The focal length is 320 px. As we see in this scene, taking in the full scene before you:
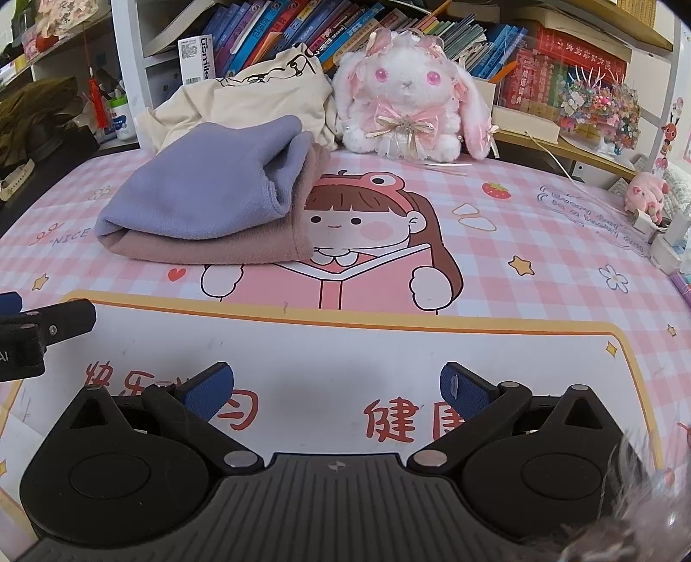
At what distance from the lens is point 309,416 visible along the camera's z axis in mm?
163

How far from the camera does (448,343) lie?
19.5 cm

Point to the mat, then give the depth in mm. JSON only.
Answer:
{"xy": [389, 346], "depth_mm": 195}

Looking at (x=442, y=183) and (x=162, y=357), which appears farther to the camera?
(x=442, y=183)

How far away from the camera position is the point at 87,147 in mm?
489

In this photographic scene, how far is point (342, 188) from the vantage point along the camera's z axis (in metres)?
0.330

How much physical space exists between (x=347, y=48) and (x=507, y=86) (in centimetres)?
26.0

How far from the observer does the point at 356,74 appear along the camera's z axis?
324mm

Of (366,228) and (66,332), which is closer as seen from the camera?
(66,332)

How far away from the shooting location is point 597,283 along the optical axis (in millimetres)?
232

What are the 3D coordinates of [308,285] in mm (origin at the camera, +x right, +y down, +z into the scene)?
(-18, -2, 231)

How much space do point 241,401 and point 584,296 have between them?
0.282m

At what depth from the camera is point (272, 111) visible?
0.396 metres

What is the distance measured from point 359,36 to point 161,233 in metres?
0.417

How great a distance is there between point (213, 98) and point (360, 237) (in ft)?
1.124

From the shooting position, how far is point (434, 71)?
0.978 ft

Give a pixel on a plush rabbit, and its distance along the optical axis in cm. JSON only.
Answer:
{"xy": [405, 99], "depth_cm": 32.6}

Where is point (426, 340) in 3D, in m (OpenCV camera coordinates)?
(0.058, 0.033, 0.197)

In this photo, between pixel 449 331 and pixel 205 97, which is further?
pixel 205 97
